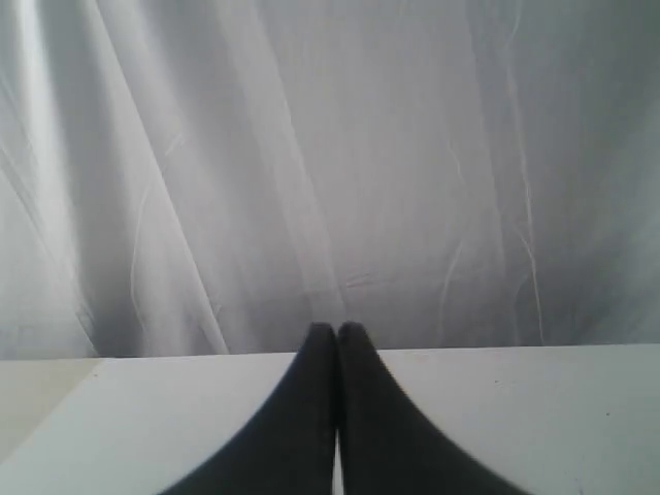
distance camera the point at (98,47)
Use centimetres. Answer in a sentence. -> From where the picture was taken, the point at (98,47) is about 76.6 centimetres away.
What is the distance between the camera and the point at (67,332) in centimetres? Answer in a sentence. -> The photo places the point at (67,332) at a depth of 101.9 centimetres.
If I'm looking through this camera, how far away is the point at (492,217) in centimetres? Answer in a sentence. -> The range from the camera to the point at (492,217) is 76.1 centimetres.
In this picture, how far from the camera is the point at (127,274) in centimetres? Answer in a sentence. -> In this image, the depth of the point at (127,274) is roughly 94.0 centimetres.
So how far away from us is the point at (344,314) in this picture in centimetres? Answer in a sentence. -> Looking through the camera, the point at (344,314) is about 87.9 centimetres away.
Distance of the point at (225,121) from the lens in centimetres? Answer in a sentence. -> In camera coordinates, the point at (225,121) has a depth of 77.5 centimetres.
